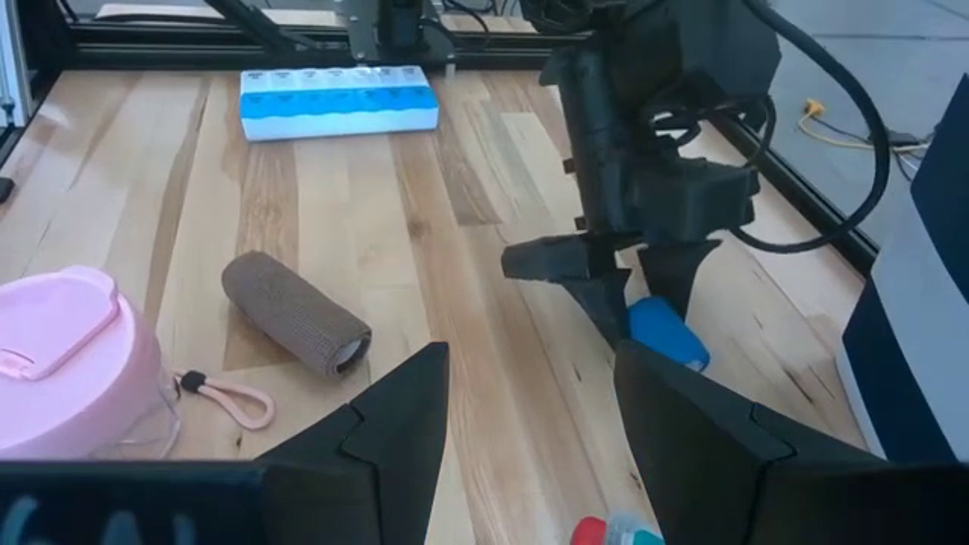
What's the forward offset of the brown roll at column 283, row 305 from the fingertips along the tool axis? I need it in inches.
Still 7.3 inches.
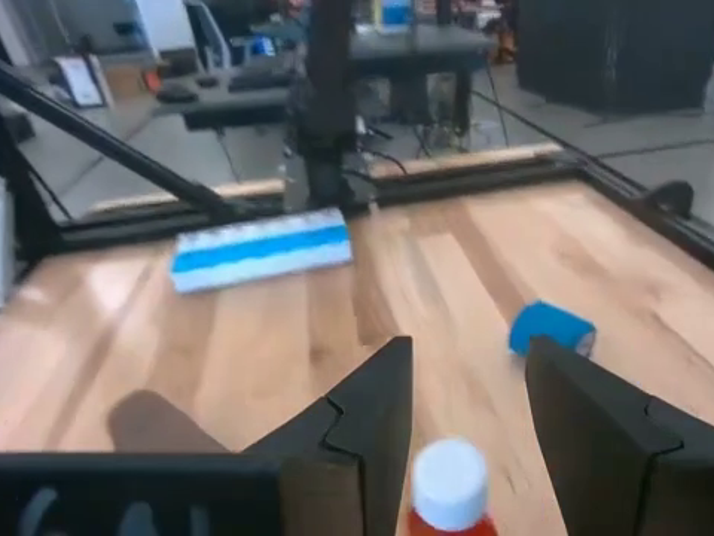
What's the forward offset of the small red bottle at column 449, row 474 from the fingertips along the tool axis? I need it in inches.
Still 2.0 inches.
